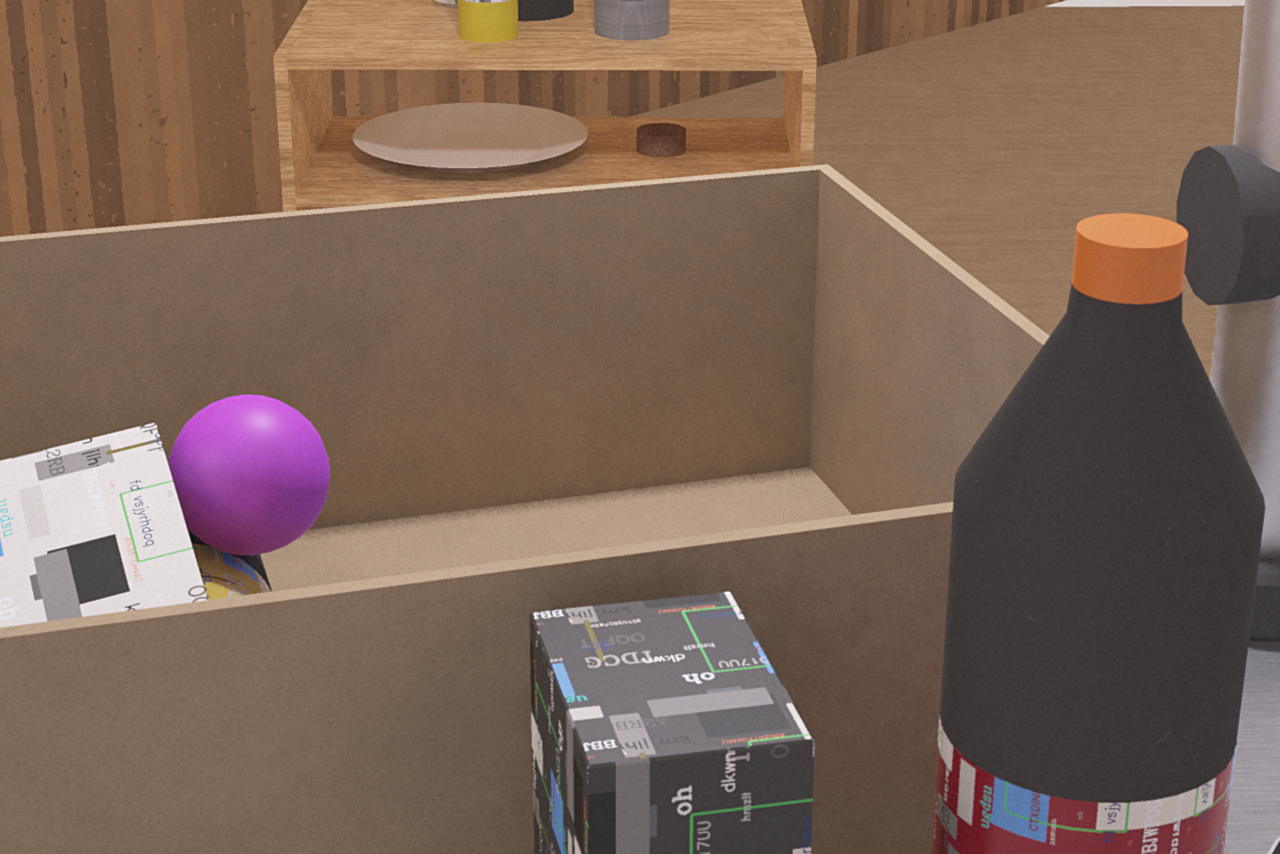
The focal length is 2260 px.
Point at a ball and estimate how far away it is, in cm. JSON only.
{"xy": [249, 474], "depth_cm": 90.8}
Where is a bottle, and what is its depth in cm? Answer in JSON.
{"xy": [1100, 581], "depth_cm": 61.5}
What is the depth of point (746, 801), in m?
0.652
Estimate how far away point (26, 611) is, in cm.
84.4
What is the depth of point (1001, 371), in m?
0.970
